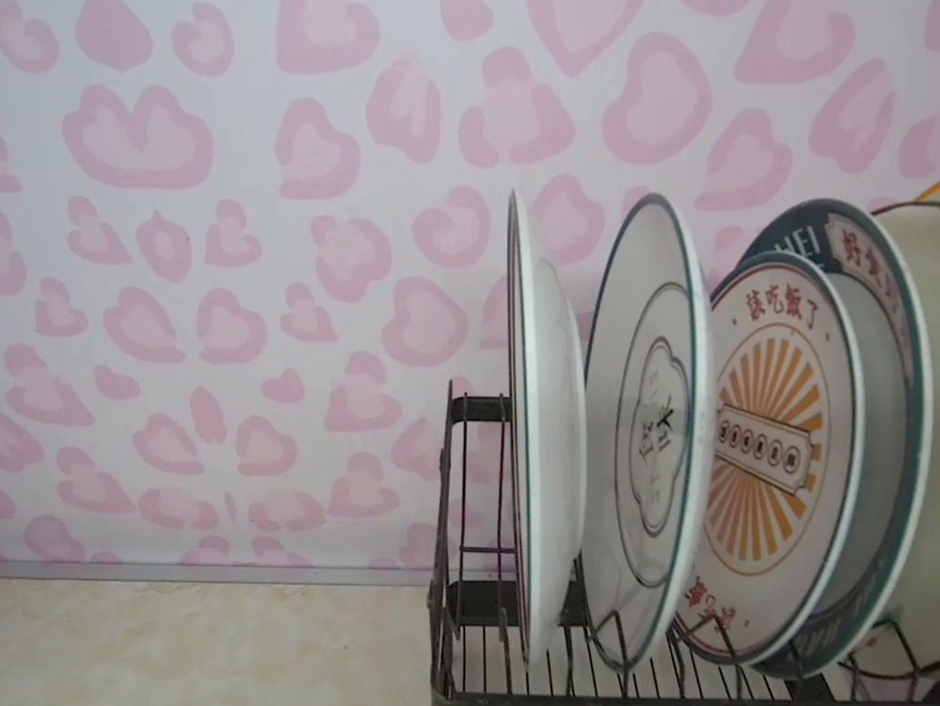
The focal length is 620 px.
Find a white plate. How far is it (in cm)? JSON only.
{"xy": [651, 405], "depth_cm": 30.0}
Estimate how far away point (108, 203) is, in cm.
45.2
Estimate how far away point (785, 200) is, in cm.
43.9
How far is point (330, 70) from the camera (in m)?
0.405
